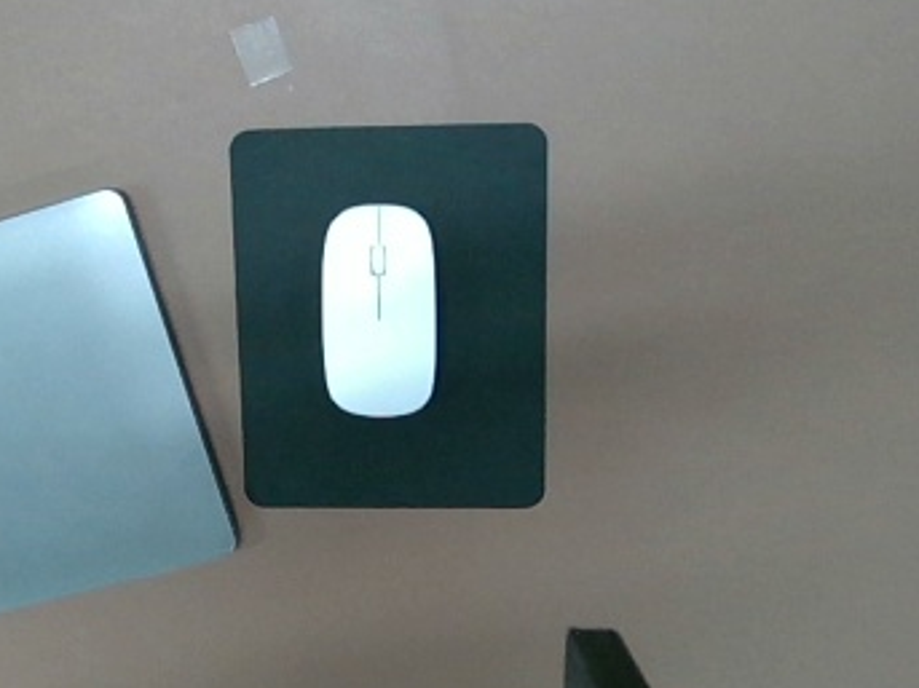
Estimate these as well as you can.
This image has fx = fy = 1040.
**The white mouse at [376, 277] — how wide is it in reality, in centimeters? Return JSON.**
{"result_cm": 5.9}

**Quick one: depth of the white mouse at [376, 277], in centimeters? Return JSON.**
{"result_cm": 54.0}

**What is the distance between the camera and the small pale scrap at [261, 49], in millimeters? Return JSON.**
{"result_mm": 527}

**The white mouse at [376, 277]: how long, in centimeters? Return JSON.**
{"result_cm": 11.3}

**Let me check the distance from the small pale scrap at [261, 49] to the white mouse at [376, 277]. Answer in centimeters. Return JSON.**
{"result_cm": 13.0}

